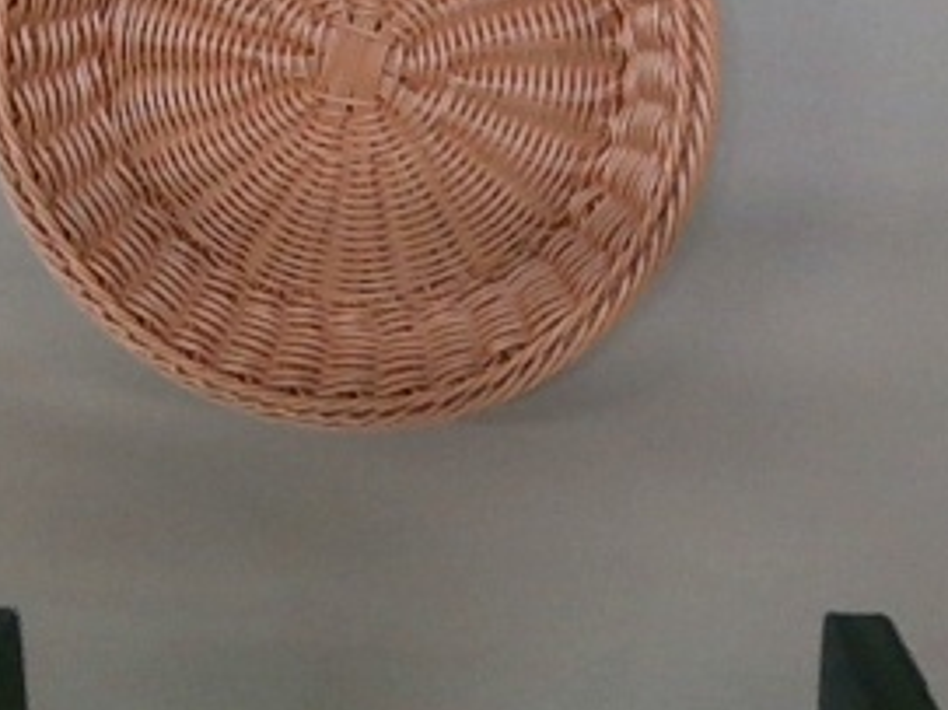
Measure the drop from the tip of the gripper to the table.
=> 43.3 cm
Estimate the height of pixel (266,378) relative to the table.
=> 4.8 cm
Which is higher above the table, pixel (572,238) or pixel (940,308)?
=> pixel (572,238)
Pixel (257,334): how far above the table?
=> 3.2 cm
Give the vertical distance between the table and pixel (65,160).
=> 3.4 cm
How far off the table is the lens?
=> 58.1 cm
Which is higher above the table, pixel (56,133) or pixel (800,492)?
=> pixel (56,133)
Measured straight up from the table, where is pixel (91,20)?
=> 1.8 cm
